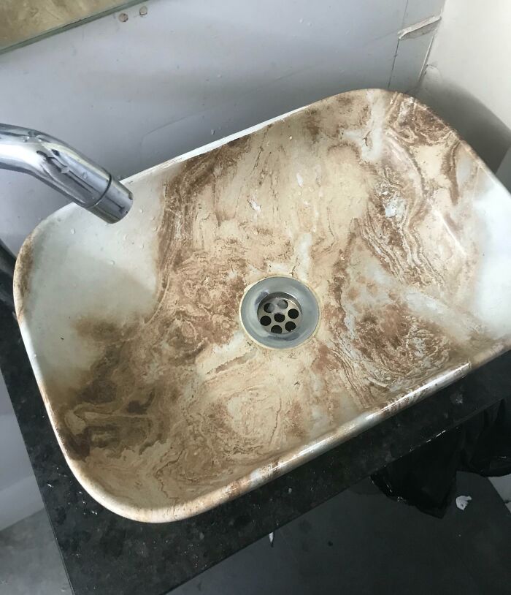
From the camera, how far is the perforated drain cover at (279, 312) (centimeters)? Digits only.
71.3

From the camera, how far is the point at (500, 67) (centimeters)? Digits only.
72.9

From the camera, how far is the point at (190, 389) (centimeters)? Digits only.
66.7

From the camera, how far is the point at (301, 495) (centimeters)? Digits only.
63.5

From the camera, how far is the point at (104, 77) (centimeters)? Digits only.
64.6

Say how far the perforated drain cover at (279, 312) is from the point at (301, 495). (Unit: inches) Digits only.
6.4

